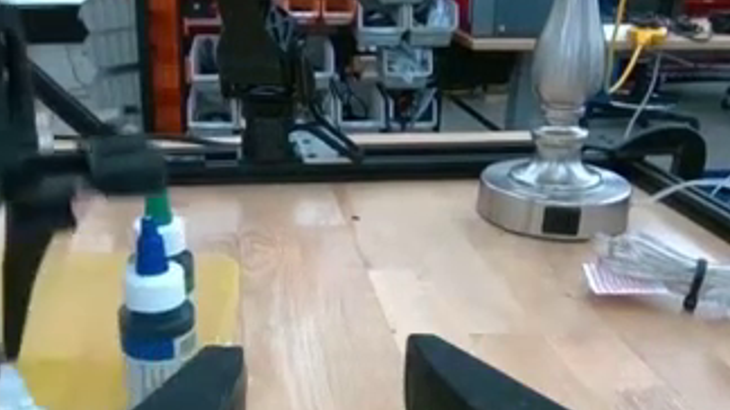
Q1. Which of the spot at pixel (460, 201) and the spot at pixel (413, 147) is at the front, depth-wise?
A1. the spot at pixel (460, 201)

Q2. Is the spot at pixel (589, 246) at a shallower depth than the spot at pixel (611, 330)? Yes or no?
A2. no

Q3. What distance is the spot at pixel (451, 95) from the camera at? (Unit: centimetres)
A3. 264.5 cm

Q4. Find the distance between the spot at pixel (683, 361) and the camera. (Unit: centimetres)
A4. 45.3 cm

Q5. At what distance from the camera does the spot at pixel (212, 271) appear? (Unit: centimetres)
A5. 39.1 cm

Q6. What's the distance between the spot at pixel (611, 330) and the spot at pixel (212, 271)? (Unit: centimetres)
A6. 25.8 cm

